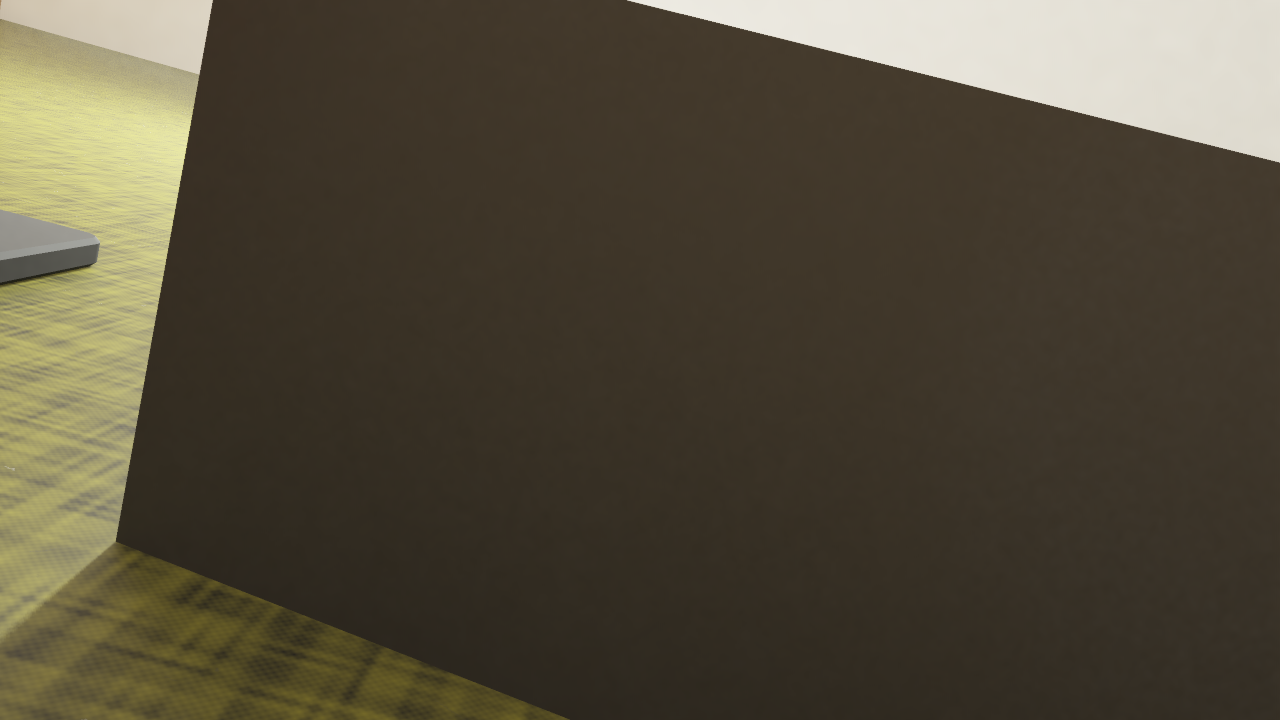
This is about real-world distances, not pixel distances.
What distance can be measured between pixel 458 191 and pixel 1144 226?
10.6 cm

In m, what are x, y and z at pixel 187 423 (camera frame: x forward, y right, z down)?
(0.179, -0.084, 0.012)

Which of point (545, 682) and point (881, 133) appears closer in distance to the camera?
point (881, 133)

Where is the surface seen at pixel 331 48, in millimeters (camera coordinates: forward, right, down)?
(163, -52, -53)

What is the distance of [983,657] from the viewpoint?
0.15 meters

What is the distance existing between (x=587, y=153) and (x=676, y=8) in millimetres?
3526

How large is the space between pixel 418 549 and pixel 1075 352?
0.11m

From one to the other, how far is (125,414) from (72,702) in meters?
0.12

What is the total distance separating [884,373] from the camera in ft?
0.49

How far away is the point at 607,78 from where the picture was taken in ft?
0.50

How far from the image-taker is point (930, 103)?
0.14 meters

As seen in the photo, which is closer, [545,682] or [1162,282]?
[1162,282]

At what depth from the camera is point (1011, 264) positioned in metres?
0.14

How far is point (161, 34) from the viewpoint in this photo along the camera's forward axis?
11.499ft

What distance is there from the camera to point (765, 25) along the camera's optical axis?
3.46m

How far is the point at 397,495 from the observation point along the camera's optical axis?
171mm

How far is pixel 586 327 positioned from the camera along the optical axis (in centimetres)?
16.0

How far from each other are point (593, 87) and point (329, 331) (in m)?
0.06

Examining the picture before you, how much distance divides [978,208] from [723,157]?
3.9 cm

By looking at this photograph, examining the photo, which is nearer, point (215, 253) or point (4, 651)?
point (4, 651)

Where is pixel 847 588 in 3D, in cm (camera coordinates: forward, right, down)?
(15.6, 3.4, 3.7)
